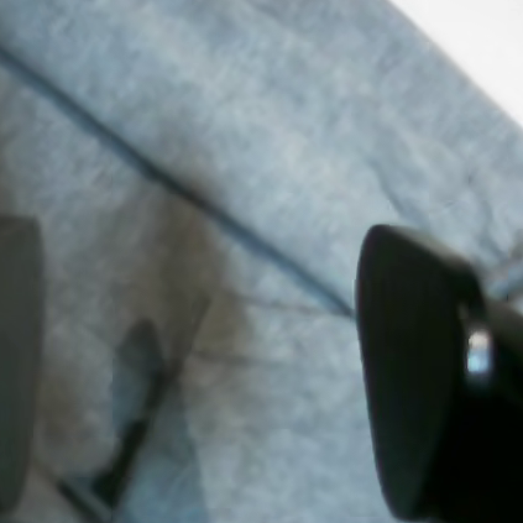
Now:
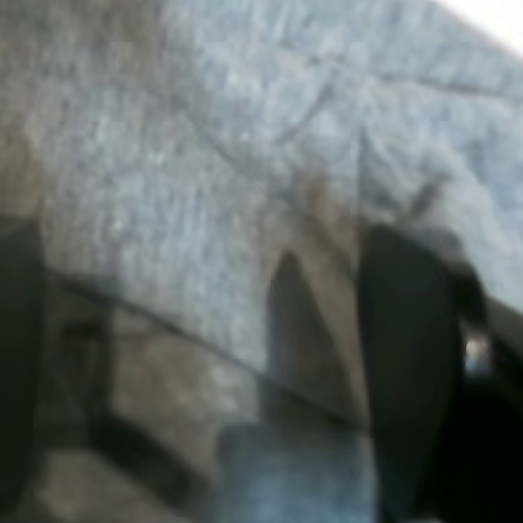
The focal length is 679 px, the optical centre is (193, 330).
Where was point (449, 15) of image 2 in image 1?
out of view
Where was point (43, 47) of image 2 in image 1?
[302, 114]
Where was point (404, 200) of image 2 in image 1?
[506, 251]
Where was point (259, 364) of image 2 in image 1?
hidden
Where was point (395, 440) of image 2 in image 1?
on the gripper
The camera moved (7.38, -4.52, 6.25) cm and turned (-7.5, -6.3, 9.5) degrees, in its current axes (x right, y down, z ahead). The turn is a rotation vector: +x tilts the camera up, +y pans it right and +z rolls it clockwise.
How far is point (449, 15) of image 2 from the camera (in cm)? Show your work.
Same point in image 1: out of view, so can't triangulate
Estimated depth ≈ 14.1 cm
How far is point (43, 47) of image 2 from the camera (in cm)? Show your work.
Same point in image 1: (302, 114)
Lens distortion: small
Corrected for the turn = (302, 114) rotated by (7.5, 6.3, -9.5) degrees = (340, -18)
Disparity in x = 340 − 43 = 297 px
Pixels from centre = 340 − 193 = 147 px
Depth = (focal length × move right − pixels from centre × move ahead) ÷ disparity = (679 × 7.38 − 147 × 6.25) ÷ 297 = (5011.02 − 918.75) ÷ 297 = 4092.27 ÷ 297 = 13.8 cm
